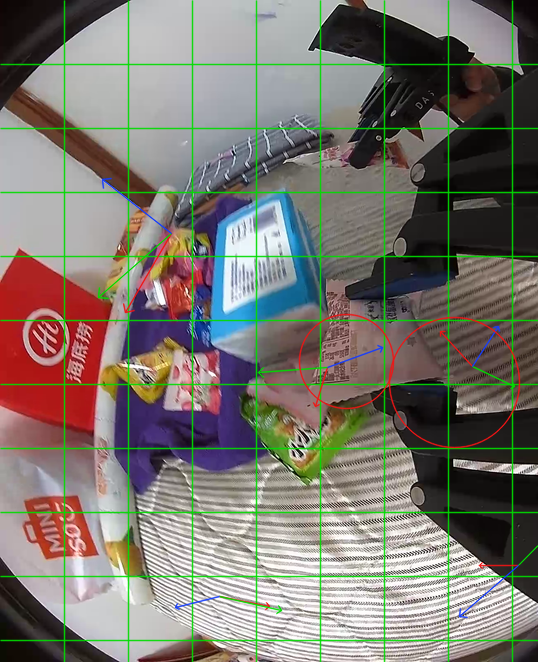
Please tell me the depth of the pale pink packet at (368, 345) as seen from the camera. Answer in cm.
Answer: 9.8
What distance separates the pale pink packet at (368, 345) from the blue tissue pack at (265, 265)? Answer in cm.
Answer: 12.3
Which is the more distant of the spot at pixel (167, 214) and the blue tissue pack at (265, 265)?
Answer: spot at pixel (167, 214)
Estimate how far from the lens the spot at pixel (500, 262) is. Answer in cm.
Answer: 15.3
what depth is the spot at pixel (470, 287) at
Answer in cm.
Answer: 16.3
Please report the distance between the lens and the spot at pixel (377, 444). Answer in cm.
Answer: 15.8
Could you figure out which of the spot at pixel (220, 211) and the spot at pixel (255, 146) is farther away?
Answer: spot at pixel (255, 146)
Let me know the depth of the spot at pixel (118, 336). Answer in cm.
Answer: 32.2
